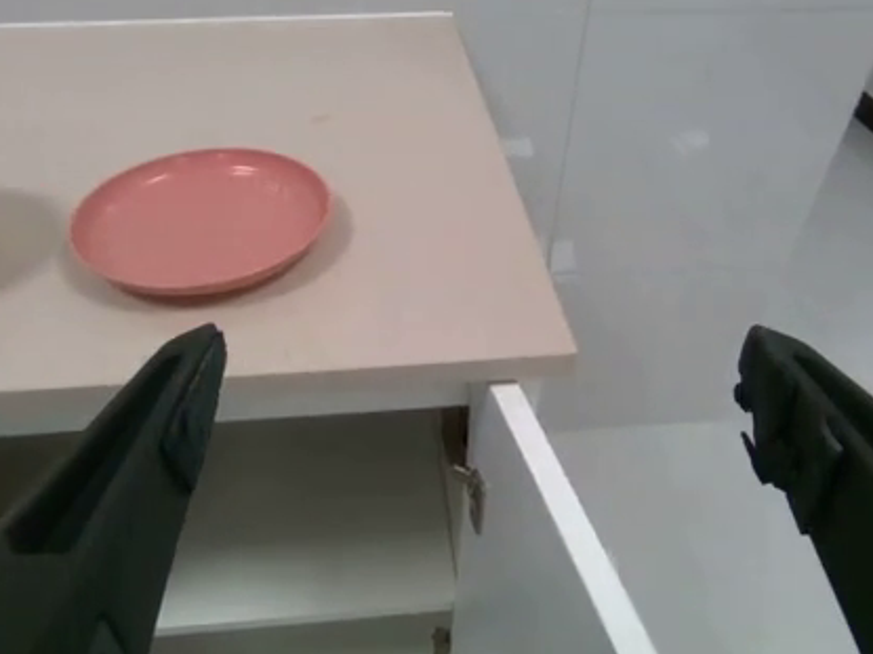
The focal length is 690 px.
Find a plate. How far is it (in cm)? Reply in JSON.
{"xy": [198, 217], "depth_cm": 47.6}
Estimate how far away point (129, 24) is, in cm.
76.9
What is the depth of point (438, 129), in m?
0.580
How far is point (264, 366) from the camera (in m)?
0.369
